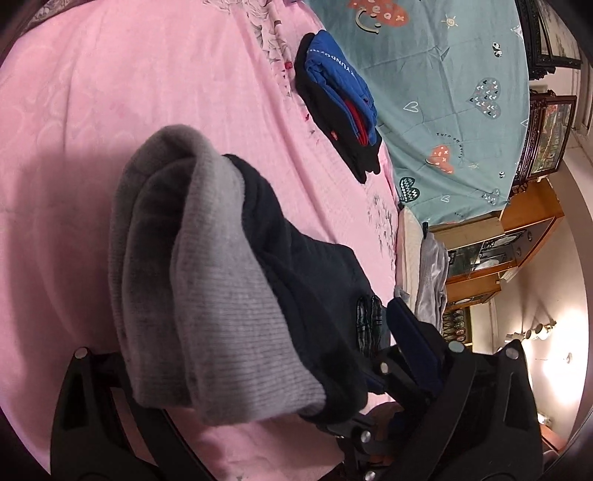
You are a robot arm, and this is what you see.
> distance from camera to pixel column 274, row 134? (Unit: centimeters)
Pixel column 274, row 134 sits about 22.4 cm away.
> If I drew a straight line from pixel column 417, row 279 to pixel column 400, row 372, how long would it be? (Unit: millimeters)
It's about 776 mm.
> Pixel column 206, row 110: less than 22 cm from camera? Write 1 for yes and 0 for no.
1
